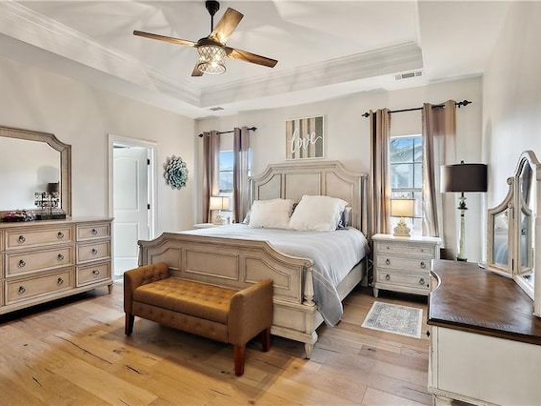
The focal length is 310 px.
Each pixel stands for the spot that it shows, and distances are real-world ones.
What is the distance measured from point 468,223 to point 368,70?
220 cm

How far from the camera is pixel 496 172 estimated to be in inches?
107

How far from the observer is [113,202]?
4.68 metres

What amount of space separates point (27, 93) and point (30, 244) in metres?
1.70

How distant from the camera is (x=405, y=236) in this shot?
147 inches

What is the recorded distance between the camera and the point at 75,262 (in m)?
3.50

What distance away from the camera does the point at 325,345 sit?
256cm

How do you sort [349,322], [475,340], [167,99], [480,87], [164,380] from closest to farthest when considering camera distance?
1. [475,340]
2. [164,380]
3. [349,322]
4. [480,87]
5. [167,99]

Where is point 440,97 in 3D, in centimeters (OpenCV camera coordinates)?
(212, -131, 383)

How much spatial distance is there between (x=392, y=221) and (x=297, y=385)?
2.75m

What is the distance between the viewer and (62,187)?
3.77m

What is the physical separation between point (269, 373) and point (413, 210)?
102 inches

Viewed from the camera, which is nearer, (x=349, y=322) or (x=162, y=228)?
(x=349, y=322)

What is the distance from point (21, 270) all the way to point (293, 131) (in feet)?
12.5

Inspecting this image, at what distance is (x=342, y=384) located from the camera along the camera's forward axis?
2037mm

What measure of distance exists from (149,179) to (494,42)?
472 centimetres

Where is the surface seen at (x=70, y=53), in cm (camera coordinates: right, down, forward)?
(-209, -156, 322)

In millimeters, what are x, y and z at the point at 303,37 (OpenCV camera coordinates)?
(353, -1779, 3308)

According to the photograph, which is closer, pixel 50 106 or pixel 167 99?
pixel 50 106

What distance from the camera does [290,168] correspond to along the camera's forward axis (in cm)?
473

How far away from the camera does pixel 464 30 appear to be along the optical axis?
259 centimetres

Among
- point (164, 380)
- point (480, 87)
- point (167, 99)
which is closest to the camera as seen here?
point (164, 380)

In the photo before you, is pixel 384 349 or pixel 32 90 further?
pixel 32 90
